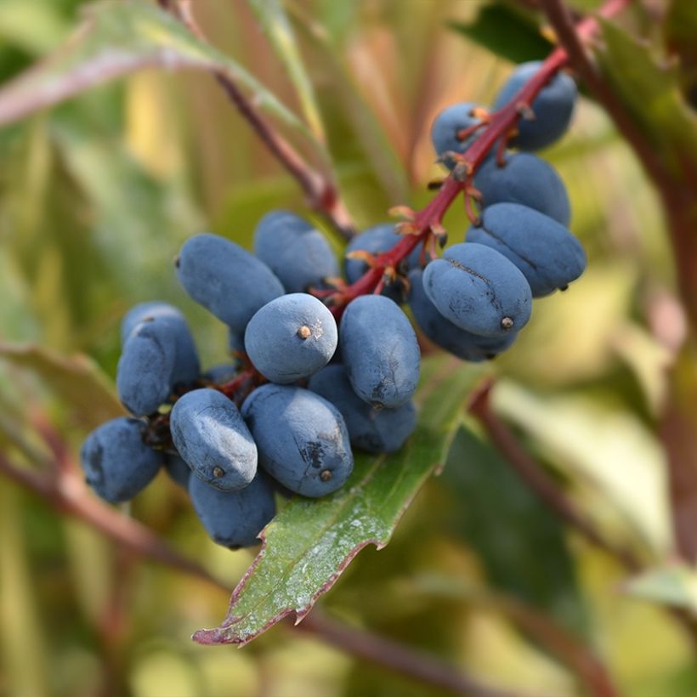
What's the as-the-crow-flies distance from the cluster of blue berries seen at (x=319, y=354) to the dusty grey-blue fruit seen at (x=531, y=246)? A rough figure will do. 1 inch
